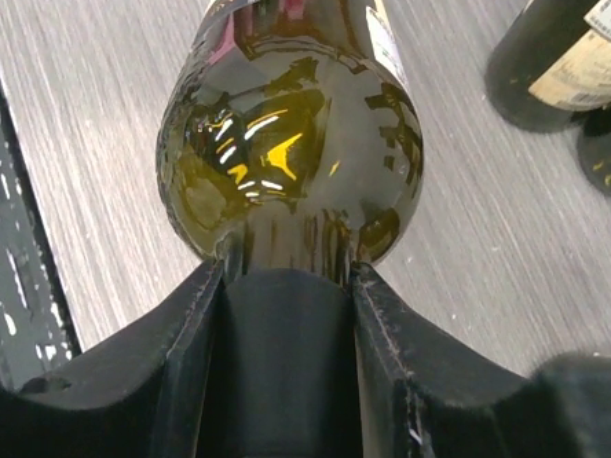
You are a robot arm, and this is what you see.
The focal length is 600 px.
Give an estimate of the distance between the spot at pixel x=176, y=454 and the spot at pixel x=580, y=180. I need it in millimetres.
about 371 mm
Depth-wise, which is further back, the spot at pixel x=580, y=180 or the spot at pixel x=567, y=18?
the spot at pixel x=580, y=180
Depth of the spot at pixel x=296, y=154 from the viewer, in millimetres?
about 141 mm
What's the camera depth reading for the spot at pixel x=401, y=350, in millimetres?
about 90 mm
